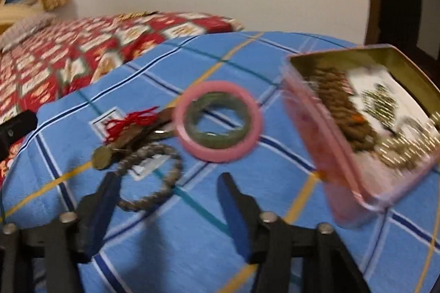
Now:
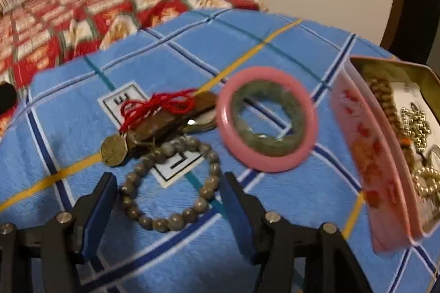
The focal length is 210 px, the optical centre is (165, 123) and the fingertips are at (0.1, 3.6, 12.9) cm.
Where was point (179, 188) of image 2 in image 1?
[148, 180]
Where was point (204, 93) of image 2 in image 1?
[168, 108]
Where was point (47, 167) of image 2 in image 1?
[52, 173]
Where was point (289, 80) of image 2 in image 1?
[236, 88]
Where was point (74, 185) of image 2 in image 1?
[73, 186]
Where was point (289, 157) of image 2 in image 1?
[235, 148]
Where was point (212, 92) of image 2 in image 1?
[174, 107]
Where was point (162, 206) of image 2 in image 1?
[135, 194]
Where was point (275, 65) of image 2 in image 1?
[231, 77]
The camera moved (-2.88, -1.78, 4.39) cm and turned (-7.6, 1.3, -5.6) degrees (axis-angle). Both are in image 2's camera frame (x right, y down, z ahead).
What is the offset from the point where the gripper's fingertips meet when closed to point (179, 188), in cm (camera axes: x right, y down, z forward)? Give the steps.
Same point in image 1: (148, 180)
Lens distortion: small
With the camera's turn undone = (148, 180) rotated by (7.6, -1.3, 5.6) degrees = (140, 149)
Parallax in x = 140 - 179 = -39 px
Pixels from centre = 140 - 165 = -25 px
Depth = (focal length * move right - pixels from centre * move ahead) / parallax = (210 * (-2.88) - (-25) * 4.39) / (-39) = (-604.8 - (-109.75)) / (-39) = -495.05 / (-39) = 12.7 cm
Right of the camera ≈ 0.9 cm
Down from the camera ≈ 4.1 cm
Offset = (right, down, depth) - fingertips = (0.9, 4.1, 12.7) - (0.1, 3.6, 12.9) = (0.8, 0.5, -0.2) cm
Between the fingers? yes
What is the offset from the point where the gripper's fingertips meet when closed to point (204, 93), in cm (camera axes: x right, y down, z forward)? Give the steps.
Same point in image 1: (168, 108)
Lens distortion: small
With the camera's turn undone = (168, 108) rotated by (7.6, -1.3, 5.6) degrees = (166, 80)
Parallax in x = 166 - 204 = -38 px
Pixels from centre = 166 - 165 = 1 px
Depth = (focal length * move right - pixels from centre * move ahead) / parallax = (210 * (-2.88) - 1 * 4.39) / (-38) = (-604.8 - 4.39) / (-38) = -609.19 / (-38) = 16.0 cm
Right of the camera ≈ 3.1 cm
Down from the camera ≈ -2.4 cm
Offset = (right, down, depth) - fingertips = (3.1, -2.4, 16.0) - (0.1, 3.6, 12.9) = (3.0, -6.0, 3.1) cm
Between the fingers? no
